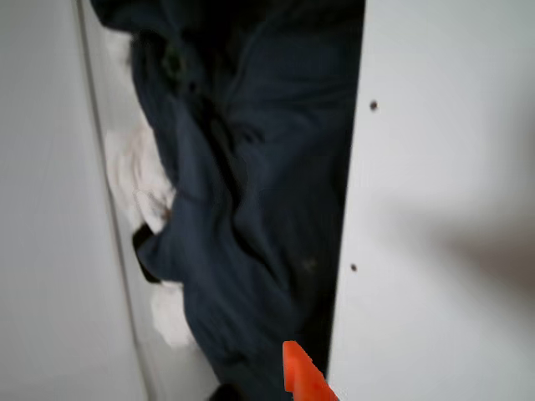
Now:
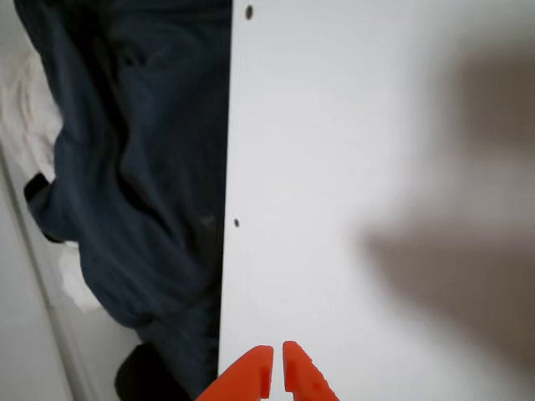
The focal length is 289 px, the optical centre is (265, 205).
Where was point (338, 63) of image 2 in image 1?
[460, 147]
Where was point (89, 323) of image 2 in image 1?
[172, 363]
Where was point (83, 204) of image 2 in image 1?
[199, 250]
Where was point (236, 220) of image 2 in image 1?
[353, 265]
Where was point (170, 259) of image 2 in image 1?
[272, 299]
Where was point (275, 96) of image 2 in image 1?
[397, 167]
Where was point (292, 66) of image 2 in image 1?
[414, 147]
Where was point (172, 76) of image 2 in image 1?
[287, 148]
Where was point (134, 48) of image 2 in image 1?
[254, 128]
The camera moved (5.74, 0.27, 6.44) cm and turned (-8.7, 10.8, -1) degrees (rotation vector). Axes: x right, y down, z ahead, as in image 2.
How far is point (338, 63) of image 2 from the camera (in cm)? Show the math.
In image 1: (460, 147)
Lens distortion: small
Corrected for the turn = (460, 147) rotated by (8.7, -10.8, 1) degrees = (396, 111)
Shift in x = 396 - 338 = 58 px
Pixels from centre = 396 - 265 = 131 px
Depth = (focal length * move right - pixels from centre * move ahead) / shift = (289 * 5.74 - 131 * 6.44) / 58 = (1658.86 - 843.64) / 58 = 815.22 / 58 = 14.1 cm
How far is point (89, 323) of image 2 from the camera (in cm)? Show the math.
In image 1: (172, 363)
Lens distortion: small
Corrected for the turn = (172, 363) rotated by (8.7, -10.8, 1) degrees = (114, 318)
Shift in x = 114 - 89 = 25 px
Pixels from centre = 114 - 265 = -151 px
Depth = (focal length * move right - pixels from centre * move ahead) / shift = (289 * 5.74 - (-151) * 6.44) / 25 = (1658.86 - (-972.44)) / 25 = 2631.3 / 25 = 105.3 cm
